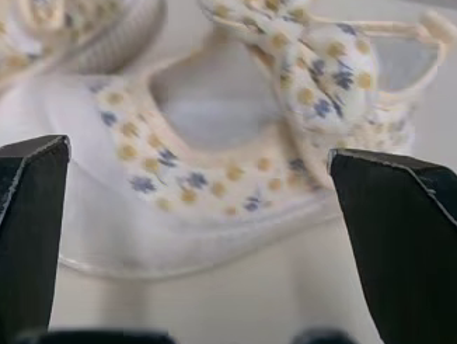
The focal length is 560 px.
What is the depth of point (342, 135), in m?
0.174
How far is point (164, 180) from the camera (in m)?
0.185
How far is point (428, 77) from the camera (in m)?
0.204
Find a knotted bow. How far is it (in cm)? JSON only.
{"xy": [318, 62], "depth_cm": 17.3}
